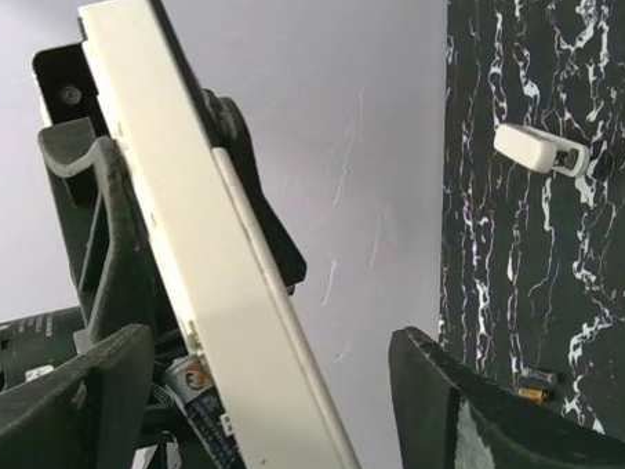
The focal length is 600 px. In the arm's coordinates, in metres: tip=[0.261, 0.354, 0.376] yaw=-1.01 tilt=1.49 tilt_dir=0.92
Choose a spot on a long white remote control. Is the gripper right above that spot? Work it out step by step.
Long white remote control: pixel (225, 305)
Spot straight below the gripper: right of the image
Gap right in the image ≈ 0.023 m, ignoring height (the point only appears left of the landing spot because of the viewpoint)
Gap up in the image ≈ 0.002 m
Image right, in the arm's axes = (cos(yaw), sin(yaw)) = (cos(-1.01), sin(-1.01)) = (0.532, -0.847)
Image up, in the arm's axes = (-sin(yaw), cos(yaw)) = (0.847, 0.532)
Move = gap right × image right + gap up × image up = 0.023 × (0.532, -0.847) + 0.002 × (0.847, 0.532) = (0.014, -0.018) m
New position = tip + move = (0.261, 0.354) + (0.014, -0.018) = (0.275, 0.336) m
Distance to move = √(0.014² + (-0.018)²) = 0.023 m
Lined up (within 0.02 m)? 0.023 ≥ 0.02, so no
